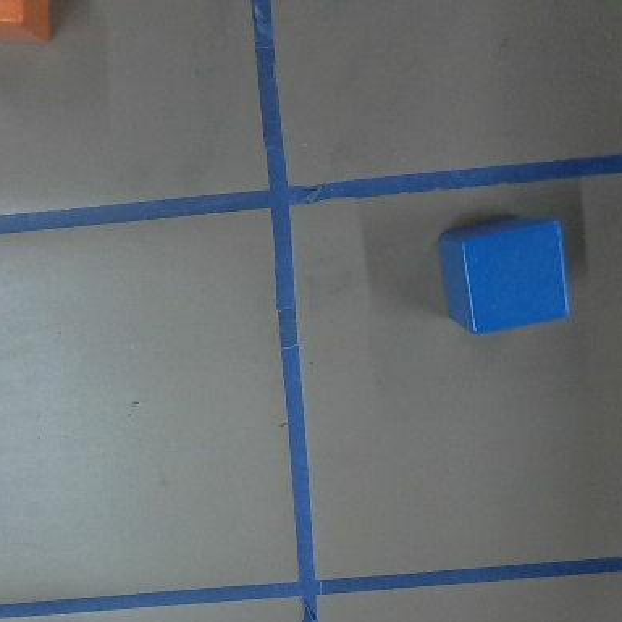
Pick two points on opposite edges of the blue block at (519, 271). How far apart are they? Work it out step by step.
Actual size: about 6.2 cm
Opposite edges: (444, 286), (565, 263)
Size in the image = sqrt((565 - 444)^2 + (286 - 263)^2) = 123 px
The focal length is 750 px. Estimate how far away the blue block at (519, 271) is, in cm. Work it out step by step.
Depth = focal length * actual size / size in the image = 750 * 6.2 / 123 = 37.8 cm
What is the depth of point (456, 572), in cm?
47.0
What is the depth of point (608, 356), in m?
0.43
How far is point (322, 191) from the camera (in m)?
0.41
